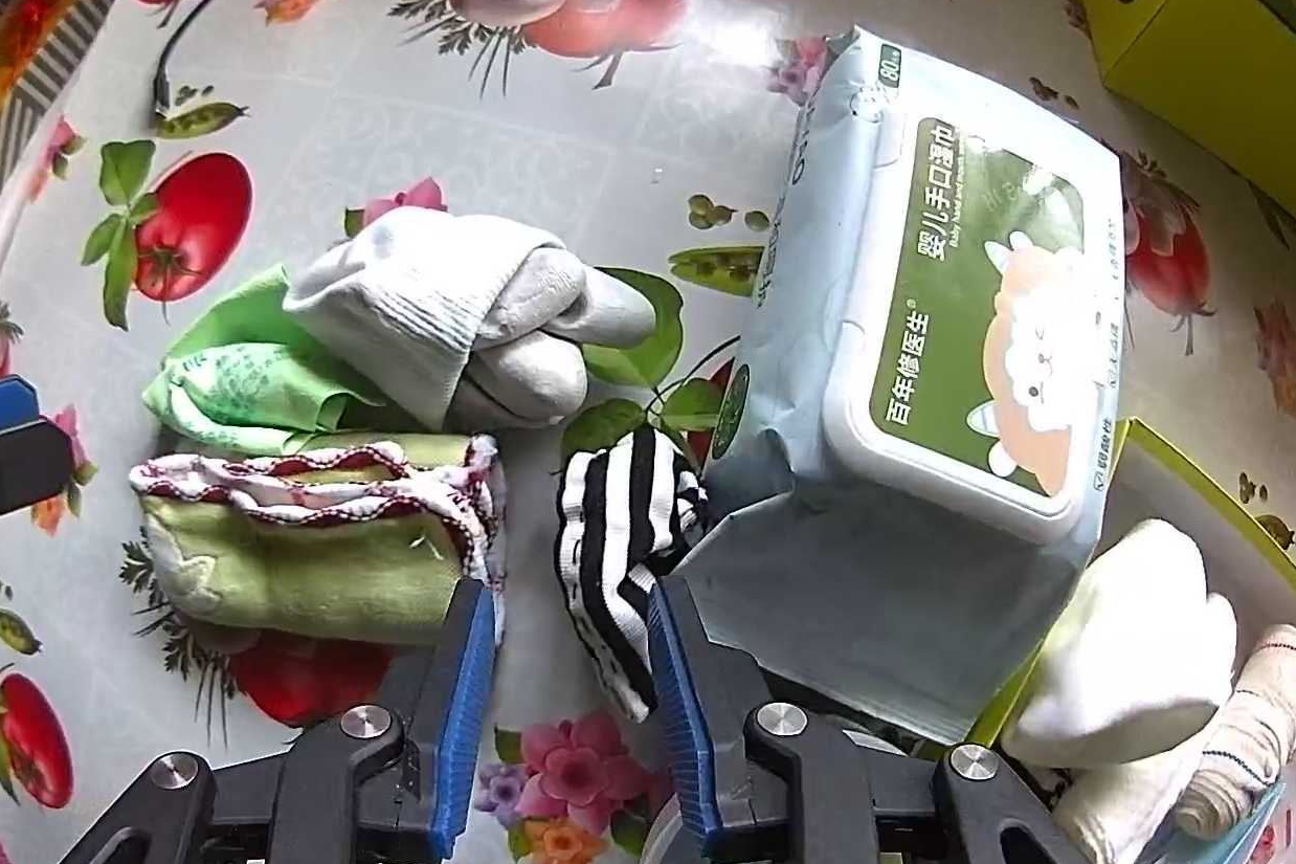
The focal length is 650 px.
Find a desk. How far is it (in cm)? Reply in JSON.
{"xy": [463, 139], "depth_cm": 20.8}
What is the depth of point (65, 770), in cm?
19.5
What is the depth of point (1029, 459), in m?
0.104
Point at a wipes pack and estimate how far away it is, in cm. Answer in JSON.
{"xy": [934, 391], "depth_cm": 10.9}
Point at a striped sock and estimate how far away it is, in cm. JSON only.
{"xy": [620, 548], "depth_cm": 13.1}
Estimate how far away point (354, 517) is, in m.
0.148
